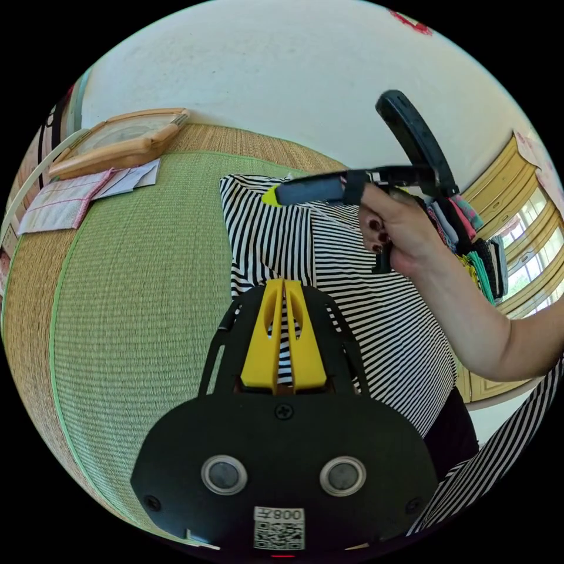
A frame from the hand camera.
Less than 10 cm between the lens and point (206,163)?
No
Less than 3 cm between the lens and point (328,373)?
No
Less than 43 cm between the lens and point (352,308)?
Yes
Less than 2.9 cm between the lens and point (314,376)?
No
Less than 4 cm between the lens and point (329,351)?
No
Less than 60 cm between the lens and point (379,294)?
Yes
